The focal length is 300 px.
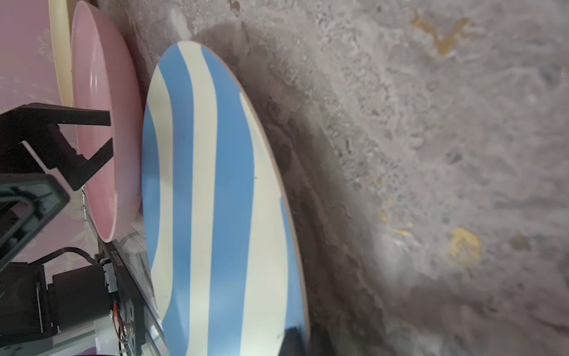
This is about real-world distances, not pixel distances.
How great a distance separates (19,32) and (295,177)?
648mm

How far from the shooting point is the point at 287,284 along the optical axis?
0.106m

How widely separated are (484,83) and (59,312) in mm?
440

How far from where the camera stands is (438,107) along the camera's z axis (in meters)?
0.071

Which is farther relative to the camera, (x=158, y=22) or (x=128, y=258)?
(x=128, y=258)

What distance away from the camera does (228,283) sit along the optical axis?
5.96 inches

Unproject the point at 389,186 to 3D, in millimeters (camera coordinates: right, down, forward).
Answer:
(30, 2, 84)

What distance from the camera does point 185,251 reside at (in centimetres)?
19.3

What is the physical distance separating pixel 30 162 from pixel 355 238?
0.813 feet

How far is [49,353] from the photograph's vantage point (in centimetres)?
35.4

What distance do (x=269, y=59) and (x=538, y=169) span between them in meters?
0.095

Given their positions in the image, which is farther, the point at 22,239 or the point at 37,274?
the point at 37,274

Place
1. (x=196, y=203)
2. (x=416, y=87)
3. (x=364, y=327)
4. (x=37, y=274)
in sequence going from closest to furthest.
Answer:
(x=416, y=87) < (x=364, y=327) < (x=196, y=203) < (x=37, y=274)

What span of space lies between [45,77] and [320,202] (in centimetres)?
65.4

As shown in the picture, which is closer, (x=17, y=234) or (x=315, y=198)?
(x=315, y=198)

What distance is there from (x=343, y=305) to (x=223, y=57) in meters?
0.116

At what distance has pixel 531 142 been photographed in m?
0.058

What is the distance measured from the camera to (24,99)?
1.804 ft

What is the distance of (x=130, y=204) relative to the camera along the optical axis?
24.7cm

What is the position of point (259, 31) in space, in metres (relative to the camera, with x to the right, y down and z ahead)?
(-0.010, -0.056, 0.123)

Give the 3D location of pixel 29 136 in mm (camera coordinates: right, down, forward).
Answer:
(-186, -29, 233)

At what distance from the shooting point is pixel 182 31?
0.597 ft

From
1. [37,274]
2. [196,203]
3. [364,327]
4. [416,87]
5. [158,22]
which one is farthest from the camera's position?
[37,274]
